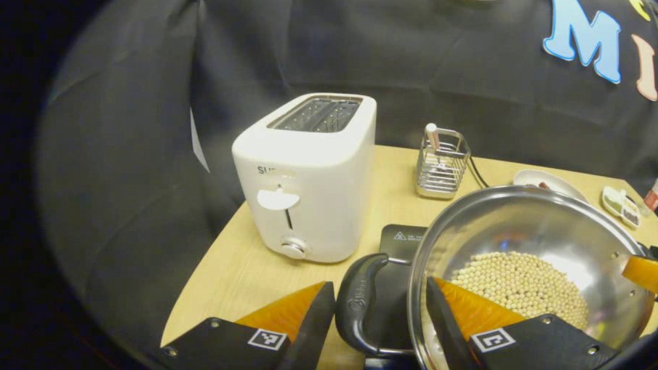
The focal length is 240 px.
Which object lies further away from the lens, the spot at [549, 90] or the spot at [310, 290]?
Answer: The spot at [549, 90]
Determine whether the spot at [409, 200] is positioned at a distance of less than 60 cm from the camera. Write 1 for yes and 0 for no.
Answer: 1
which one closer to camera, the spot at [502, 99] or the spot at [472, 270]?
Answer: The spot at [472, 270]
The spot at [470, 28] is it farther from camera than the spot at [346, 160]? Write 1 for yes and 0 for no.
Answer: 1
What is the distance between the spot at [346, 160] and the spot at [472, 270], measured point to point?
Answer: 18.3 cm
What's the spatial distance between the spot at [502, 99] and the spot at [549, 90]?
Answer: 16.4 cm
